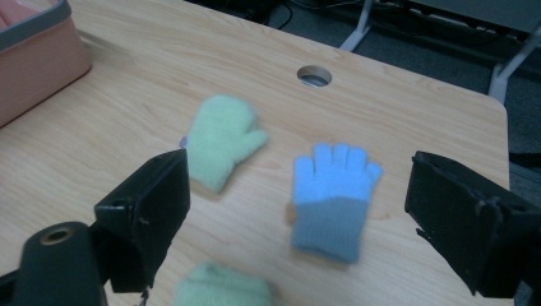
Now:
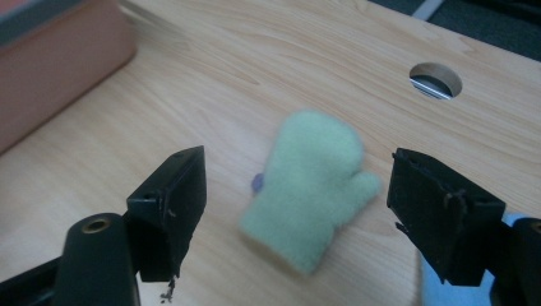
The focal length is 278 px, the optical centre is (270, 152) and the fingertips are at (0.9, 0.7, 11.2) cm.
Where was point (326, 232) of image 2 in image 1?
[226, 164]
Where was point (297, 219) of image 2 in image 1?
[209, 158]
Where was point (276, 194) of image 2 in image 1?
[195, 146]
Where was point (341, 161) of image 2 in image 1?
[239, 122]
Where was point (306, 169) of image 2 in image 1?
[215, 129]
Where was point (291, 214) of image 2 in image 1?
[205, 156]
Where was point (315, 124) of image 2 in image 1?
[222, 102]
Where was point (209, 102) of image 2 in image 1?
[150, 98]
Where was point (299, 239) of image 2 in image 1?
[209, 169]
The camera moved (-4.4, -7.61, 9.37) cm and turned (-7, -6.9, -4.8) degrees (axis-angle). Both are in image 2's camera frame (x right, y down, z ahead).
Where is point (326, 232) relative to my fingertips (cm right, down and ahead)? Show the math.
Match in image 1: (226, 164)
Lens distortion: small
With the camera's turn undone = (226, 164) rotated by (7, 6.9, 4.8) degrees = (260, 128)
Disparity in y = 128 − 232 = -104 px
Pixels from centre = 128 − 152 = -24 px
Depth = (focal length × move down − pixels from centre × move ahead) / disparity = (278 × (-7.61) − (-24) × 9.37) / (-104) = (-2115.58 − (-224.88)) / (-104) = -1890.7 / (-104) = 18.2 cm
Right of the camera = (x − centre x) × depth / focal length = (326 − 270) × 18.2 / 278 = 3.7 cm
Down from the camera = (y − centre y) × depth / focal length = (232 − 152) × 18.2 / 278 = 5.2 cm
From the fingertips = (right, down, depth) − fingertips = (3.7, 5.2, 18.2) − (0.9, 0.7, 11.2) = (2.8, 4.5, 7.0) cm
Between the fingers? no
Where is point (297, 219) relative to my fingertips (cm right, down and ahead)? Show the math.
Match in image 1: (209, 158)
Lens distortion: small
With the camera's turn undone = (209, 158) rotated by (7, 6.9, 4.8) degrees = (244, 120)
Disparity in y = 120 − 219 = -99 px
Pixels from centre = 120 − 152 = -32 px
Depth = (focal length × move down − pixels from centre × move ahead) / disparity = (278 × (-7.61) − (-32) × 9.37) / (-99) = (-2115.58 − (-299.84)) / (-99) = -1815.74 / (-99) = 18.3 cm
Right of the camera = (x − centre x) × depth / focal length = (297 − 270) × 18.3 / 278 = 1.8 cm
Down from the camera = (y − centre y) × depth / focal length = (219 − 152) × 18.3 / 278 = 4.4 cm
From the fingertips = (right, down, depth) − fingertips = (1.8, 4.4, 18.3) − (0.9, 0.7, 11.2) = (0.9, 3.7, 7.1) cm
Between the fingers? no
